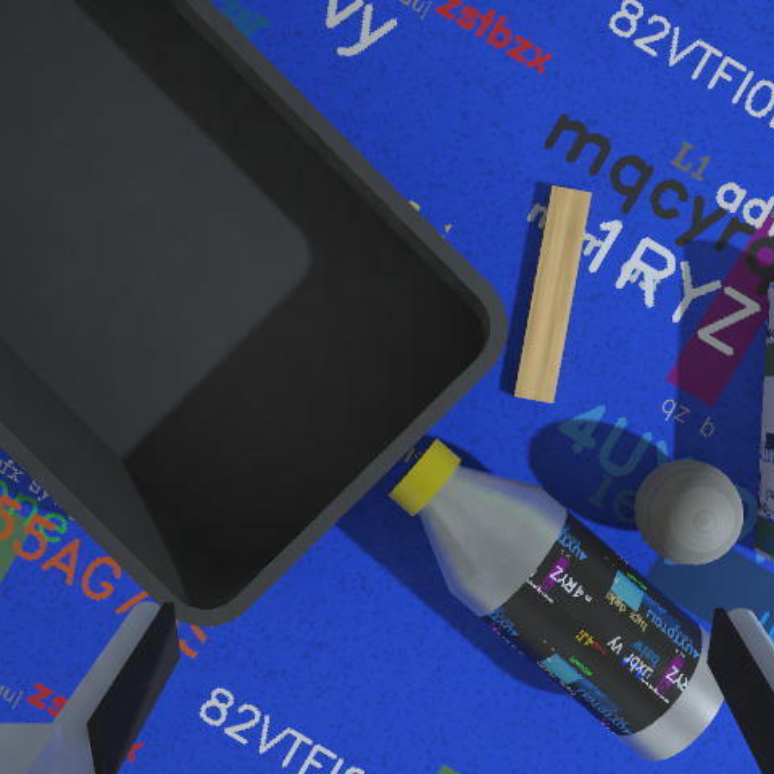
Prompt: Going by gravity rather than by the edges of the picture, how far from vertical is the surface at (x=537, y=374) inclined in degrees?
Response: 90

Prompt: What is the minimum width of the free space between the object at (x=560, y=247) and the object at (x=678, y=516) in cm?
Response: 5.0

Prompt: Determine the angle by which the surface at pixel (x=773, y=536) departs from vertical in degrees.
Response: 0

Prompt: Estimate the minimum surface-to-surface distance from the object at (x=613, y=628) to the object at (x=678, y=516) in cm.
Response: 1.1

